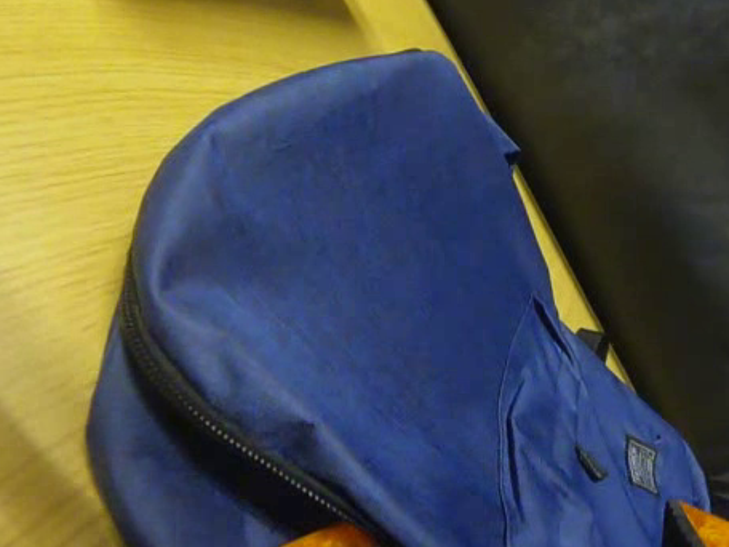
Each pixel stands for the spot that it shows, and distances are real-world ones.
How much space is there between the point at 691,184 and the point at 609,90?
148 millimetres

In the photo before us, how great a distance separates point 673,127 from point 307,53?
0.383m

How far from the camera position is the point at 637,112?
0.460 metres

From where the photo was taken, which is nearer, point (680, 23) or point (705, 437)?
point (680, 23)

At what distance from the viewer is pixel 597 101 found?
482 millimetres

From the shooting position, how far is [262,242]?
0.156m

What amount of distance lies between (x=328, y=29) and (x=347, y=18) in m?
0.046

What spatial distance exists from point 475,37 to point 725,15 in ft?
0.941

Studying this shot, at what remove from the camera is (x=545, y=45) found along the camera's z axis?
19.61 inches

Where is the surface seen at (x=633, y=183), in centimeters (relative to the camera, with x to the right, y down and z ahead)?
(28.1, -11.5, 48.4)

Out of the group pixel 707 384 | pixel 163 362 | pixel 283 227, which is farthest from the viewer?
pixel 707 384

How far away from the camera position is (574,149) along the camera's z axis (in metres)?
0.514

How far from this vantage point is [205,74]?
0.220 metres

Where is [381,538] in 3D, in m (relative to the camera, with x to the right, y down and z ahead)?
(-0.001, 0.075, 0.116)

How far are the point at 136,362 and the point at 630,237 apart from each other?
1.710 ft

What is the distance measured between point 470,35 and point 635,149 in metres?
0.254

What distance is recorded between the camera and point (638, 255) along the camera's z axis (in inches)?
19.84

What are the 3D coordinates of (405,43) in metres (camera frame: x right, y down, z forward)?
(0.020, -0.236, 0.432)

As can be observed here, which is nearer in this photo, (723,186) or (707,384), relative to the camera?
(723,186)

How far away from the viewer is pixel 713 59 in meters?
0.392

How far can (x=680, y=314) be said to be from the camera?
1.616 ft

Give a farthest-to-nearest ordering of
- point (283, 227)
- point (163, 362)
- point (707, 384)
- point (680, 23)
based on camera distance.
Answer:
point (707, 384) → point (680, 23) → point (283, 227) → point (163, 362)

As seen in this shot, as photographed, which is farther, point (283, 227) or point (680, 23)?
point (680, 23)
